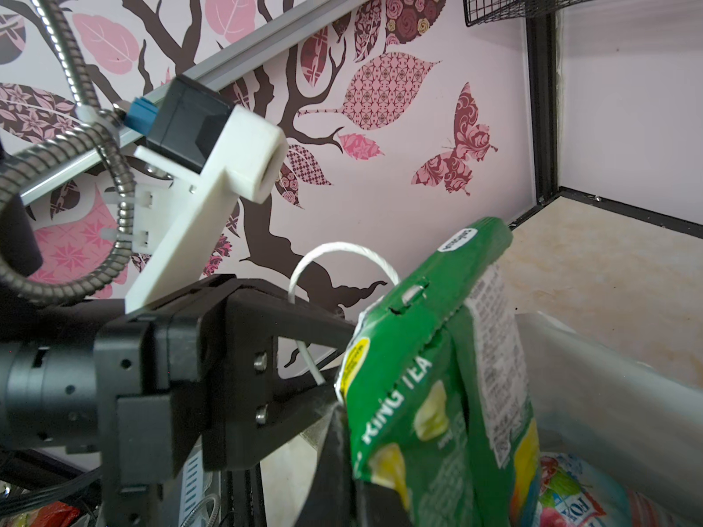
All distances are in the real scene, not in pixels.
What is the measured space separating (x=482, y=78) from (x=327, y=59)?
0.274 meters

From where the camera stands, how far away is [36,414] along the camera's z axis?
0.356 feet

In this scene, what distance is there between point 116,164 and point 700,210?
69.3cm

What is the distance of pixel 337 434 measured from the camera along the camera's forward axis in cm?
7.7

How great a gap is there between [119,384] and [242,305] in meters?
0.043

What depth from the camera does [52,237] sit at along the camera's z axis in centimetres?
36.8

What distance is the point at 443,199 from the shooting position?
1.862 ft

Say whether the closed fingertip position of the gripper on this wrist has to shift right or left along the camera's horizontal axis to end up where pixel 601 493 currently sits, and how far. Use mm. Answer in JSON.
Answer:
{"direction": "right", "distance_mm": 165}

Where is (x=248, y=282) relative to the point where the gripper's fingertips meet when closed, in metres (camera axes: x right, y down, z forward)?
(-0.050, -0.038, 0.051)

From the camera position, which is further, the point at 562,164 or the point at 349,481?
the point at 562,164

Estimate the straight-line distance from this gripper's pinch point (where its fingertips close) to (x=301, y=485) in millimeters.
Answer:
401

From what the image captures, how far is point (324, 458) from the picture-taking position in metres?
0.072

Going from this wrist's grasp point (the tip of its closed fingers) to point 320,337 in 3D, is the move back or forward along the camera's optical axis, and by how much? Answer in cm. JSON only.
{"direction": "forward", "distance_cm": 3.6}

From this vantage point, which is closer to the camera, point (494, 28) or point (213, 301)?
point (213, 301)

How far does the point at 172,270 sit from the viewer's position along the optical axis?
118mm

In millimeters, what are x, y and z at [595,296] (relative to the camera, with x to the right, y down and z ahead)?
(349, 43, 425)

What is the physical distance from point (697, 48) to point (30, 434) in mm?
676

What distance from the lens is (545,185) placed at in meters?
0.620

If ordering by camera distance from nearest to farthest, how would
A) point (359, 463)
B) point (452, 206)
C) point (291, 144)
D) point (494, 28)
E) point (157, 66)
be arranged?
point (359, 463) → point (157, 66) → point (291, 144) → point (494, 28) → point (452, 206)

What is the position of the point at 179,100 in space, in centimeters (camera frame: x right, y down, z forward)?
(-6.7, -5.9, 11.2)

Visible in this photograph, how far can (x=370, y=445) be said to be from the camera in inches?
2.55

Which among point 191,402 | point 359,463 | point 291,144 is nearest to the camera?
point 359,463

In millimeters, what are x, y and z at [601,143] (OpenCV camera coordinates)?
(437, -197, 508)

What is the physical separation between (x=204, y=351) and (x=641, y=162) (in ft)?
2.170

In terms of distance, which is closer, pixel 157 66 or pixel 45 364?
pixel 45 364

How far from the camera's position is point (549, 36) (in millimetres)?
467

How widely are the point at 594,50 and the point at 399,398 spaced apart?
0.628m
